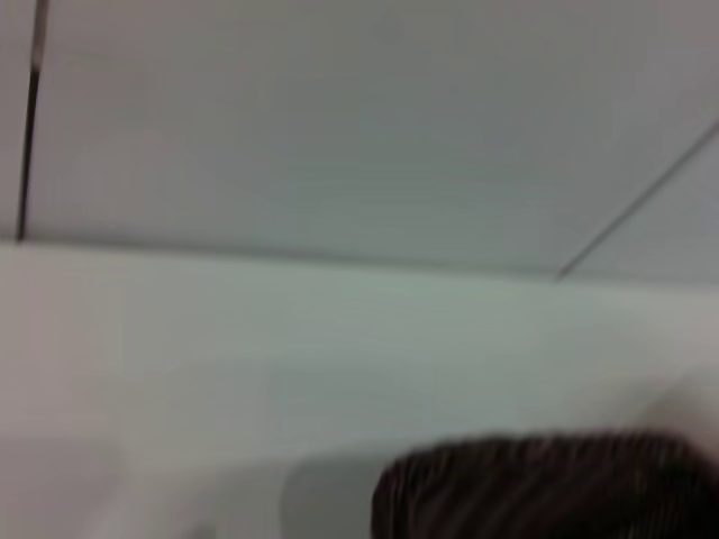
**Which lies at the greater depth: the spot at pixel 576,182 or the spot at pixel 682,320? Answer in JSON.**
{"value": "spot at pixel 682,320"}

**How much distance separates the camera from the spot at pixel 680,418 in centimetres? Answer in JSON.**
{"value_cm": 61.1}

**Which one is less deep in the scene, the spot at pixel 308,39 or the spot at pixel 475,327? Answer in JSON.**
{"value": "spot at pixel 308,39"}

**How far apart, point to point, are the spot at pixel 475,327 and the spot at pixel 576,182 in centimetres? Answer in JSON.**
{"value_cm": 15.6}

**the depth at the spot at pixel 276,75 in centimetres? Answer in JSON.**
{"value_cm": 38.1}

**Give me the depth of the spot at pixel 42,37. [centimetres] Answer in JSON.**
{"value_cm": 34.2}

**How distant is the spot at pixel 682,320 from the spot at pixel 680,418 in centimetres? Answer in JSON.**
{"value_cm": 14.4}

